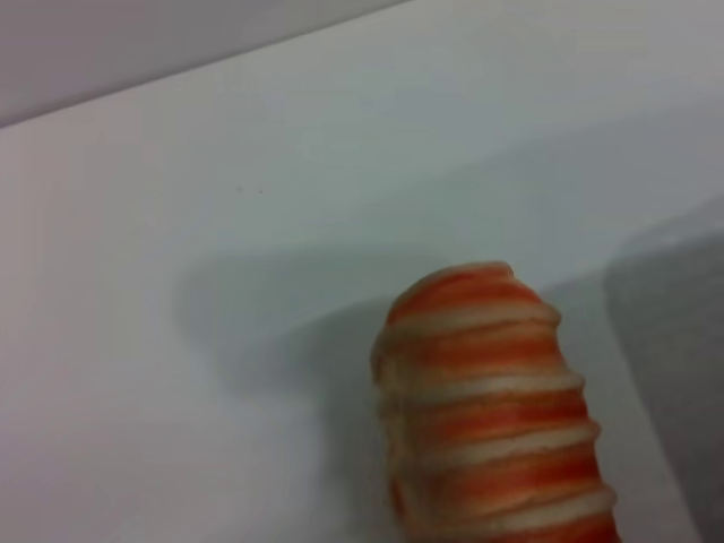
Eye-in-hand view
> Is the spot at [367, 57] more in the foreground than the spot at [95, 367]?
No
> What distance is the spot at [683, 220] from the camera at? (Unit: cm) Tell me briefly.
About 27.3 centimetres.
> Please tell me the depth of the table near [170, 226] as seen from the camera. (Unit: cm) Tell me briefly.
Depth: 27.0 centimetres.
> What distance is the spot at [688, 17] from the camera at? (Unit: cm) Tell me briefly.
About 31.7 centimetres from the camera.
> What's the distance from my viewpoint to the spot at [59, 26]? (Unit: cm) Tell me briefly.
That's 26.5 centimetres.
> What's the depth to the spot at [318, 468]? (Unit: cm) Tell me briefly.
Its depth is about 23.4 centimetres.
